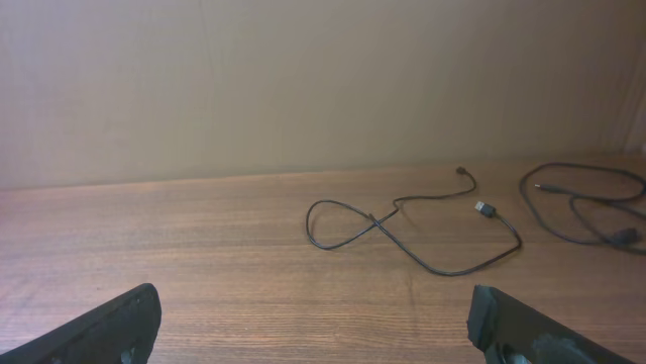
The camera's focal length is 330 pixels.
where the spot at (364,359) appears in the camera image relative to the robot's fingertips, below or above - below
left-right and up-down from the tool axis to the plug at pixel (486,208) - 22.6 cm right / 14.9 cm down
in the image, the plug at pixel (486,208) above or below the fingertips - above
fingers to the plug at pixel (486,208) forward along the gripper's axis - 32.2 cm
